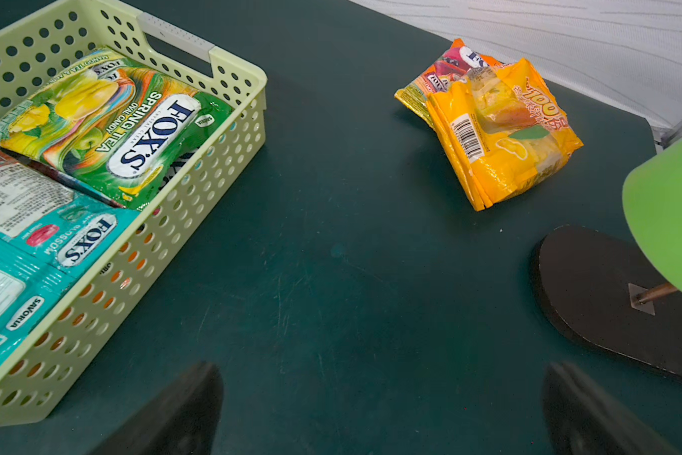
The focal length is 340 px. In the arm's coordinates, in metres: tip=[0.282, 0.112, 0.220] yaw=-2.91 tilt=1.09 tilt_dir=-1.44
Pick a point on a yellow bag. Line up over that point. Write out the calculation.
Yellow bag: pixel (507, 138)
Going straight down, the gripper lands at: (327, 424)
Offset right in the image ≈ 0.170 m
Offset up in the image ≈ 0.246 m
Image right, in the arm's axes = (cos(yaw), sin(yaw)) = (cos(-2.91), sin(-2.91)) = (-0.973, -0.230)
Image up, in the arm's axes = (-sin(yaw), cos(yaw)) = (0.230, -0.973)
Move = offset right × image right + offset up × image up = 0.170 × (-0.973, -0.230) + 0.246 × (0.230, -0.973) = (-0.109, -0.278) m
Target = tip + move = (0.282, 0.112) + (-0.109, -0.278) = (0.173, -0.166) m
Length of the move = √((-0.109)² + (-0.278)²) = 0.299 m
Lined up before moving (within 0.02 m)? 0.299 ≥ 0.02, so no
